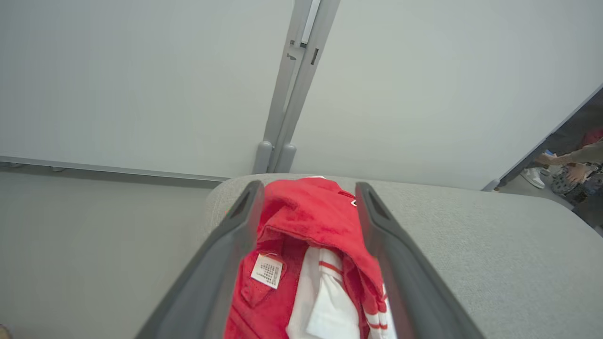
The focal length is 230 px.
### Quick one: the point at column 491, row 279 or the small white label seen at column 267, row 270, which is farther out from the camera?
The point at column 491, row 279, I'd say.

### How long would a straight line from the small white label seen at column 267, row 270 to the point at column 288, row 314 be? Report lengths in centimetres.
They're about 4.0cm apart.

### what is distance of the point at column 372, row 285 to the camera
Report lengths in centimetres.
Approximately 18.4cm.

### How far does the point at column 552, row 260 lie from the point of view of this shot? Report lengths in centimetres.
About 43.2cm.

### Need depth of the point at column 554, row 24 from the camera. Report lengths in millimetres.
It's 533mm away.

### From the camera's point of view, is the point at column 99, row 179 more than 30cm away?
Yes

